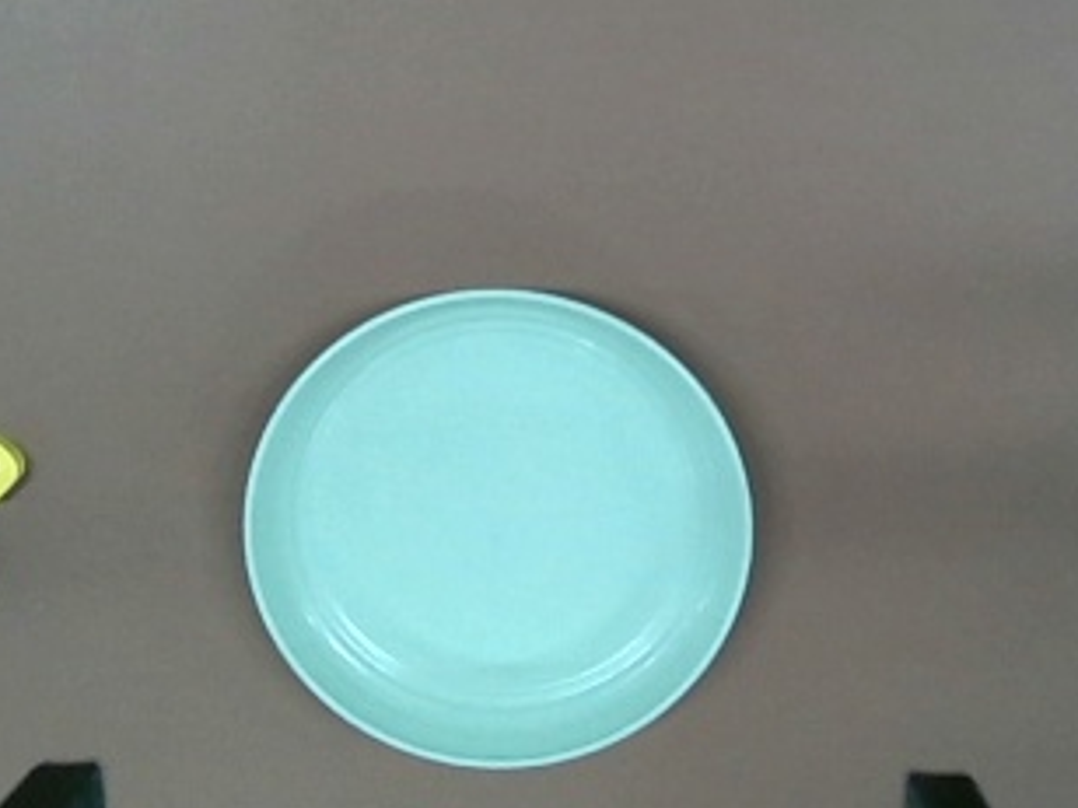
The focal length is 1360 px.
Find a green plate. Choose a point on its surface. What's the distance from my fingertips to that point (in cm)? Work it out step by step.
Where the fingertips would meet: at (517, 802), depth ≈ 16.4 cm
Green plate: at (498, 526), depth ≈ 55.1 cm
Ahead = object depth − fingertip depth = 55.1 − 16.4 = 38.7 cm
Right of the fingertips ≈ -3.3 cm
Down from the fingertips ≈ 2.8 cm
Total distance = √(ahead² + right² + down²) = √(38.7² + (-3.3)² + 2.8²) = 38.9 cm
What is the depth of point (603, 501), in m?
0.549
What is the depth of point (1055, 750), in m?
0.578
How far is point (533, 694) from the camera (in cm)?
56.0
